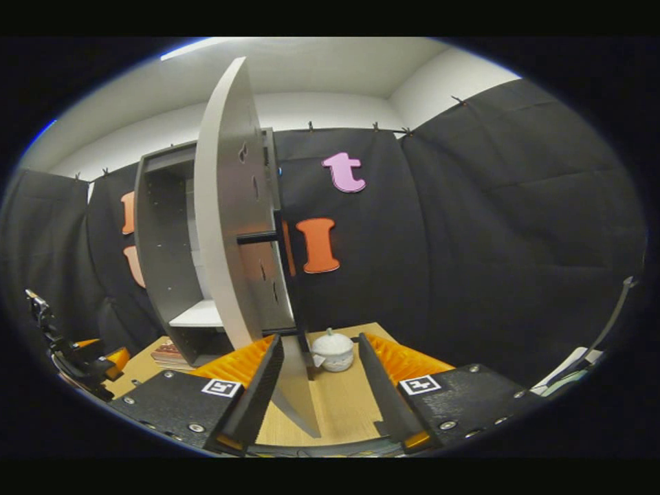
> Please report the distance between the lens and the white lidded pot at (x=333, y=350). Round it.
Close to 57 centimeters.
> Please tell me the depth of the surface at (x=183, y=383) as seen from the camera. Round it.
Depth: 6 centimeters.
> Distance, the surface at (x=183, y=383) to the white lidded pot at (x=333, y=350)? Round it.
Somewhere around 59 centimeters.
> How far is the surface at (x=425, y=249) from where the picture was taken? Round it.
91 centimeters from the camera.
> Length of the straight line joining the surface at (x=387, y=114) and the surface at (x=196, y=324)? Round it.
About 223 centimeters apart.
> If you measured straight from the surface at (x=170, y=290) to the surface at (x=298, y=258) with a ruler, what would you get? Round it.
Somewhere around 50 centimeters.
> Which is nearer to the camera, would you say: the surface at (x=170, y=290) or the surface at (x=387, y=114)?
The surface at (x=170, y=290) is closer to the camera.
